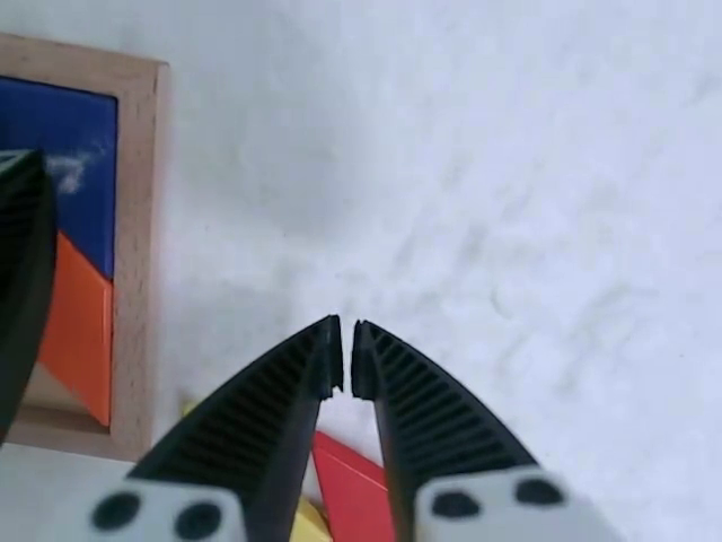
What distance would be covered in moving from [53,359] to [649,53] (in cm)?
18.3

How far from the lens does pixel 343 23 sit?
128mm

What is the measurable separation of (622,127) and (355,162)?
2.80 inches

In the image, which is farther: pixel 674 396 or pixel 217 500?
pixel 674 396

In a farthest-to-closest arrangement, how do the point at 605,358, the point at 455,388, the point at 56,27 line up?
the point at 605,358 → the point at 56,27 → the point at 455,388

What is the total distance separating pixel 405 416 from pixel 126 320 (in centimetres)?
9.1

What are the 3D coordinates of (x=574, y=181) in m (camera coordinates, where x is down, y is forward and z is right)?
(-0.025, 0.140, 0.055)

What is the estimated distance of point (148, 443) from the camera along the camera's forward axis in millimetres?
163

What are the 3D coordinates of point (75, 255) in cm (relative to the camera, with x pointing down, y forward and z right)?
(-0.4, 13.8, -8.1)

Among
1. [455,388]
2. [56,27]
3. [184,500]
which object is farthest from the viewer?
[56,27]

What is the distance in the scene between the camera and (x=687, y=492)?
17.2 cm

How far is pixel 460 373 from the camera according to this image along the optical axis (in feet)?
0.52

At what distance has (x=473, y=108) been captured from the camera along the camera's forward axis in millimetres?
134

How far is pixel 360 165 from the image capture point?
0.14 meters

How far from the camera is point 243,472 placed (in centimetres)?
8.3

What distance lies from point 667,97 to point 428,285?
0.08m

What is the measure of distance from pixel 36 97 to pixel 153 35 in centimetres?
3.2

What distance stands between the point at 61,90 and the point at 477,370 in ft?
0.45

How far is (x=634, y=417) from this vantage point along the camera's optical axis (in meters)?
0.16

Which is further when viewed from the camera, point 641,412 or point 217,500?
point 641,412

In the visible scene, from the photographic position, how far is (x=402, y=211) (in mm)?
143

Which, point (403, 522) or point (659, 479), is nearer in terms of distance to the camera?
point (403, 522)

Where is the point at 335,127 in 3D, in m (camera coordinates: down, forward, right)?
(-0.039, 0.136, -0.010)
